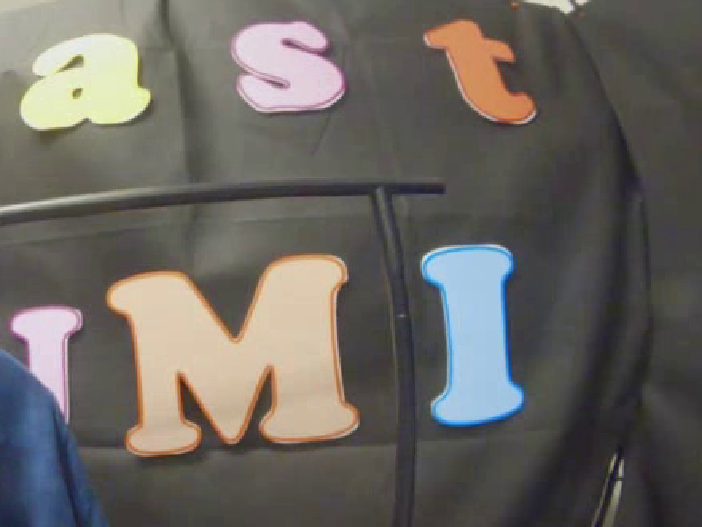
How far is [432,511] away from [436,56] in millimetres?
883

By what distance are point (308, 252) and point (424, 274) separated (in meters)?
0.18

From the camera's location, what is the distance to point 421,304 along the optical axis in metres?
0.78

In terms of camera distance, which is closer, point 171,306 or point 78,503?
point 78,503

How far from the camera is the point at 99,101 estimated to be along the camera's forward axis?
772 mm

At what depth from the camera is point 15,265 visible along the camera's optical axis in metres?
0.71

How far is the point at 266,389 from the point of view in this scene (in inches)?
28.74

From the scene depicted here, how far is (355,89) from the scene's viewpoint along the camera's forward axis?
861 millimetres

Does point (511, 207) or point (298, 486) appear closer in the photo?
point (298, 486)

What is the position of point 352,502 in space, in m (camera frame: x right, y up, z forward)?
(0.030, -0.402, 0.709)

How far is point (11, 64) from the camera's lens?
76.5 centimetres

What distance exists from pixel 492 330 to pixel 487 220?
19.6 cm

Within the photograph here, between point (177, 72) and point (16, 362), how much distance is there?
65.7cm

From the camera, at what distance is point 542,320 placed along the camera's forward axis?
80.9cm

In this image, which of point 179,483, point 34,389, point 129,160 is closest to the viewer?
point 34,389

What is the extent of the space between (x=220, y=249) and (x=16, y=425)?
451 mm

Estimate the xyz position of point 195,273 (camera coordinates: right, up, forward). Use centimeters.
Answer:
(-23.4, -1.6, 73.8)

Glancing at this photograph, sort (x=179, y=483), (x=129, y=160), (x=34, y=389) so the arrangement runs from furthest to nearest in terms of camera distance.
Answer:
(x=129, y=160), (x=179, y=483), (x=34, y=389)

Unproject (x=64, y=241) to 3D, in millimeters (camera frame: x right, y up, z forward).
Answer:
(-453, 53, 725)

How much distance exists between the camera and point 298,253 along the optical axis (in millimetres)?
767

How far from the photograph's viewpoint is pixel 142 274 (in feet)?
2.39

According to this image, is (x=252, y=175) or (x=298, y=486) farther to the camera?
(x=252, y=175)

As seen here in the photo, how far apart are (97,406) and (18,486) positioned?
358mm
